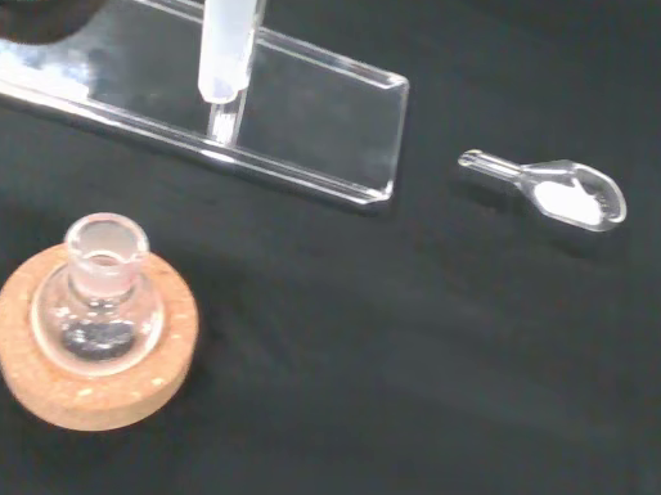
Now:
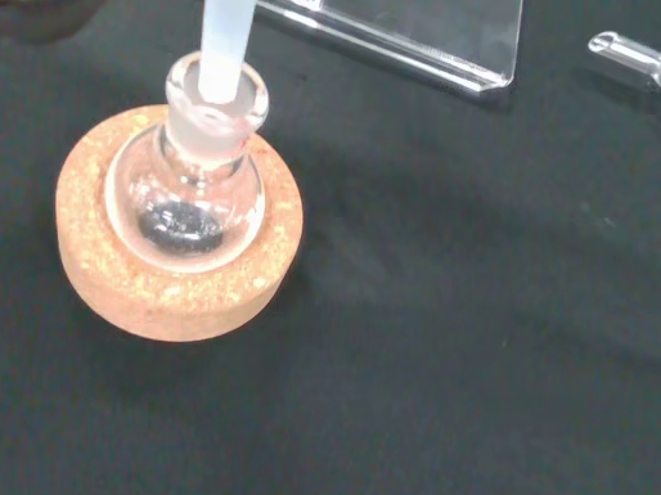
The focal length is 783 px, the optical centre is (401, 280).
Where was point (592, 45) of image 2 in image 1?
[462, 161]
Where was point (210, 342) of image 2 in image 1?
[123, 430]
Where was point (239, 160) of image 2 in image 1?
[130, 290]
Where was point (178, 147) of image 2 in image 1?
[79, 285]
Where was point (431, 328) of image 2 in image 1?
[315, 408]
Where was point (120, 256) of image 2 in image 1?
[43, 366]
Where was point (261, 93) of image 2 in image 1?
[142, 241]
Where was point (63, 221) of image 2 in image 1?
out of view
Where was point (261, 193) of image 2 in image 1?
[158, 310]
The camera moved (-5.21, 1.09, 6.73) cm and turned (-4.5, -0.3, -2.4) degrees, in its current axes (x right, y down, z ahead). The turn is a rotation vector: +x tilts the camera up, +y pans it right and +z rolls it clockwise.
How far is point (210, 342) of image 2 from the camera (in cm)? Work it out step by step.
Same point in image 1: (123, 430)
Lens distortion: small
With the camera's turn undone = (123, 430) rotated by (4.5, 0.3, 2.4) degrees = (126, 355)
Disparity in x = 126 − 210 = -84 px
Pixels from centre = 126 − 401 = -275 px
Depth = (focal length × move right − pixels from centre × move ahead) ÷ disparity = (783 × (-5.21) − (-275) × 6.73) ÷ (-84) = (-4079.43 − (-1850.75)) ÷ (-84) = -2228.68 ÷ (-84) = 26.5 cm
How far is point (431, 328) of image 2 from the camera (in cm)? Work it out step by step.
Same point in image 1: (315, 408)
Lens distortion: small
With the camera's turn undone = (315, 408) rotated by (4.5, 0.3, 2.4) degrees = (316, 342)
Disparity in x = 316 − 431 = -115 px
Pixels from centre = 316 − 401 = -85 px
Depth = (focal length × move right − pixels from centre × move ahead) ÷ disparity = (783 × (-5.21) − (-85) × 6.73) ÷ (-115) = (-4079.43 − (-572.05)) ÷ (-115) = -3507.38 ÷ (-115) = 30.5 cm
